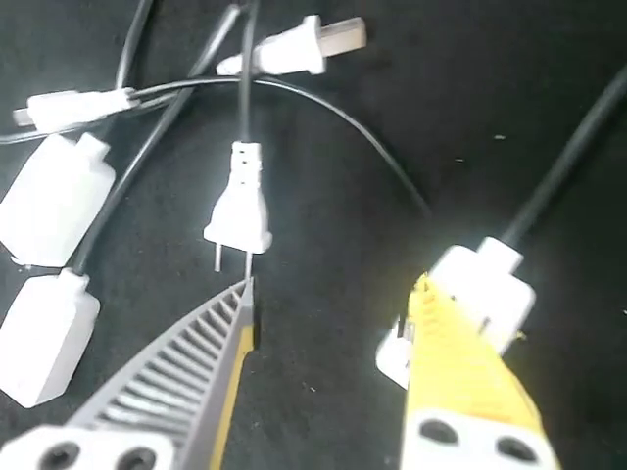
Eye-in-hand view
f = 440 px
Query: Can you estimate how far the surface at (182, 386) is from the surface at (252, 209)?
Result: 81mm
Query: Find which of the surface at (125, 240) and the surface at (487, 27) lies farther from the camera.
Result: The surface at (125, 240)
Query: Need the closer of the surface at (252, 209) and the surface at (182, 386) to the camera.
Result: The surface at (182, 386)
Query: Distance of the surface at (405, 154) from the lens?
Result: 159mm
